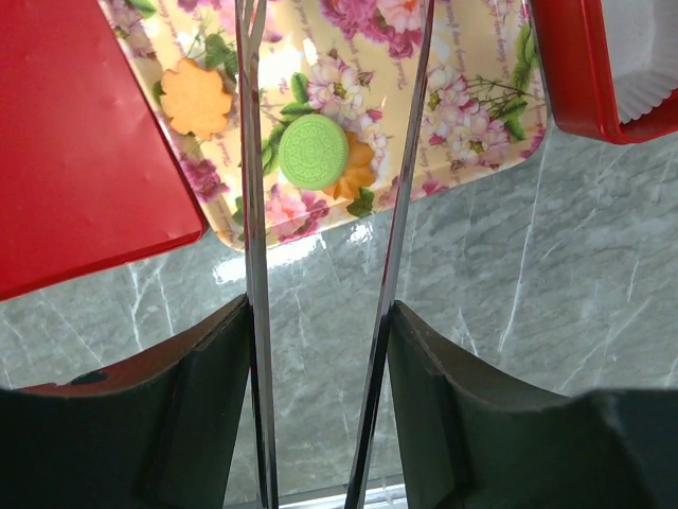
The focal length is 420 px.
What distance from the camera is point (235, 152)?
0.866 ft

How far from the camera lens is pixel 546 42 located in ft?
0.719

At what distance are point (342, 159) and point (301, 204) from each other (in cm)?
5.2

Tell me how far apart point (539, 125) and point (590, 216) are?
0.077 metres

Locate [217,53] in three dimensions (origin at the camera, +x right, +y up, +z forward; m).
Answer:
(-0.070, 0.120, 0.242)

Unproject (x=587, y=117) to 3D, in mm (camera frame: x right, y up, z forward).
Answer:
(125, 70, 205)

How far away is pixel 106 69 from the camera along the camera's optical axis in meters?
0.253

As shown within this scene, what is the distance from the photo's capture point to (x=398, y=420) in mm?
118

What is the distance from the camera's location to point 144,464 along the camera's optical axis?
67 mm

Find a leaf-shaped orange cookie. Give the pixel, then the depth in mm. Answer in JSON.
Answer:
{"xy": [195, 98], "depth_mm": 240}

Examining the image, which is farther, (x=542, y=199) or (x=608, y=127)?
(x=542, y=199)

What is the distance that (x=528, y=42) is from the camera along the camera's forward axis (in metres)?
0.218

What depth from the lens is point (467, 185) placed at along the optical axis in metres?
0.265

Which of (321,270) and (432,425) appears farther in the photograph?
(321,270)

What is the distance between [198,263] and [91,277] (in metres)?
0.087

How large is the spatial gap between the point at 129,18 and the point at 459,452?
27.6 centimetres

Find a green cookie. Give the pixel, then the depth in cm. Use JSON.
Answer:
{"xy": [316, 152], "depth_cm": 24.3}

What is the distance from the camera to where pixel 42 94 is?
262 mm

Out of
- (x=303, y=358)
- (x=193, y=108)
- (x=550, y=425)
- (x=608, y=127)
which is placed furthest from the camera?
(x=303, y=358)
